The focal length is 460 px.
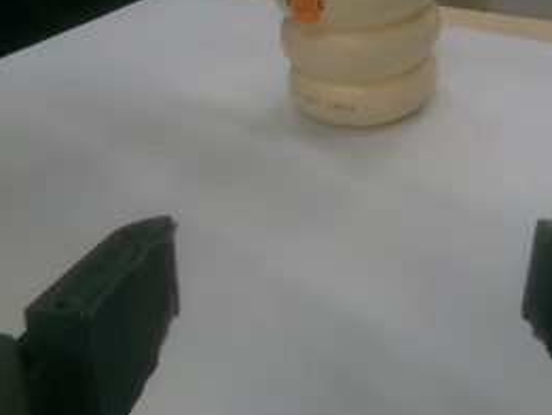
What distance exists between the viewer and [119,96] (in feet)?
1.311

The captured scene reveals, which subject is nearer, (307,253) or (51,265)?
(307,253)

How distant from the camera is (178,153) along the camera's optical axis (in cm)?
31.8

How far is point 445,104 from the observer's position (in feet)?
1.015

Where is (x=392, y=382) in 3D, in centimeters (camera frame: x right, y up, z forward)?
(4.5, -6.7, 17.3)

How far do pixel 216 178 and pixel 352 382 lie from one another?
0.156 meters

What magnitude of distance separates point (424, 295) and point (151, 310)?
14.6cm

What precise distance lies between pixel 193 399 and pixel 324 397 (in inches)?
2.04

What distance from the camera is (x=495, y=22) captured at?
43.9 centimetres

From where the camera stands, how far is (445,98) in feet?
1.035

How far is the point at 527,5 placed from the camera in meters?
1.811

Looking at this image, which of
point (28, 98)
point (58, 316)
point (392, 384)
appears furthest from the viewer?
point (28, 98)

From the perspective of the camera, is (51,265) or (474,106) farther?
(474,106)

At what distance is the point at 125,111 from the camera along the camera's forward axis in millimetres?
378

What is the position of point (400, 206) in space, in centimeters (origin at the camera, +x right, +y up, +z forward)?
(6.7, 0.1, 24.3)

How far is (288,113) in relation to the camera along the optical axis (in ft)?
1.098

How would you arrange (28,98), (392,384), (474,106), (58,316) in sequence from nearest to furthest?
(58,316) < (392,384) < (474,106) < (28,98)

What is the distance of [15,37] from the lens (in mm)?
608

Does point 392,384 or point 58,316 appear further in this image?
point 392,384

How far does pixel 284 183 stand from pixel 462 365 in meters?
0.144

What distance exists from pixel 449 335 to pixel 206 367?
0.101m

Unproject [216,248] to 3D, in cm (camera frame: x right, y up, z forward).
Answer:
(-3.0, -2.2, 24.3)

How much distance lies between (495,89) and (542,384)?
22.1 cm
